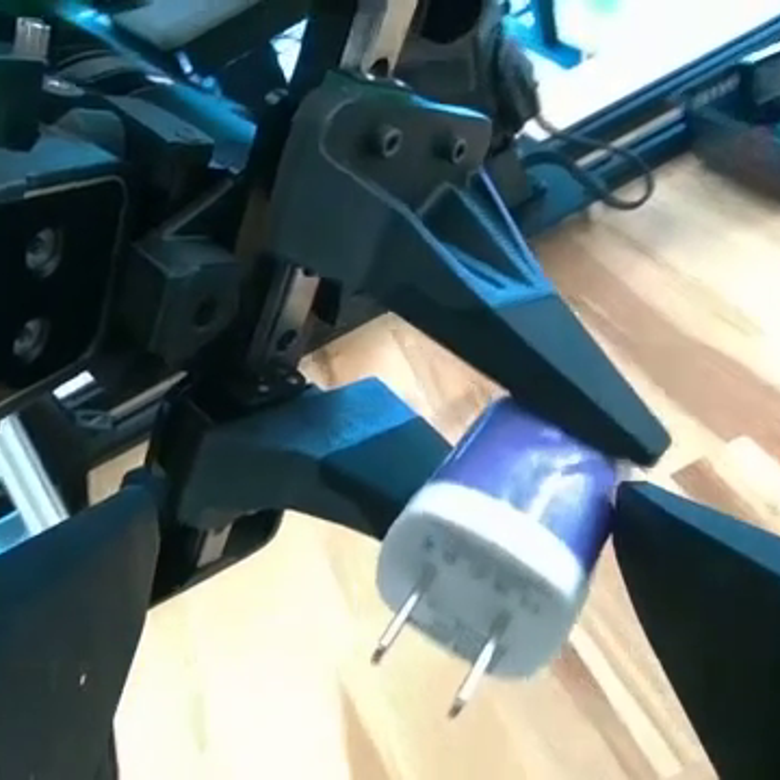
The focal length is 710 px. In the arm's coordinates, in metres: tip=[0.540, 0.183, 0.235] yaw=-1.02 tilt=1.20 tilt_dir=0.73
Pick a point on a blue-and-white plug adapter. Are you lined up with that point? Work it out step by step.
Blue-and-white plug adapter: pixel (495, 542)
Spot straight below the gripper: (402, 510)
Error right in the picture: about 0.013 m
Error up in the picture: about -0.008 m
Picture right, in the arm's axes = (cos(yaw), sin(yaw)) = (cos(-1.02), sin(-1.02)) = (0.523, -0.852)
Picture up, in the arm's axes = (-sin(yaw), cos(yaw)) = (0.852, 0.523)
Move = error right * picture right + error up * picture up = 0.013 * (0.523, -0.852) + (-0.008) * (0.852, 0.523) = (0.000, -0.015) m
Goal = tip + move = (0.540, 0.183) + (0.000, -0.015) = (0.540, 0.168) m
Length of the move = sqrt(0.000^2 + (-0.015)^2) = 0.015 m
Lined up (within 0.02 m)? 0.015 < 0.02, so yes
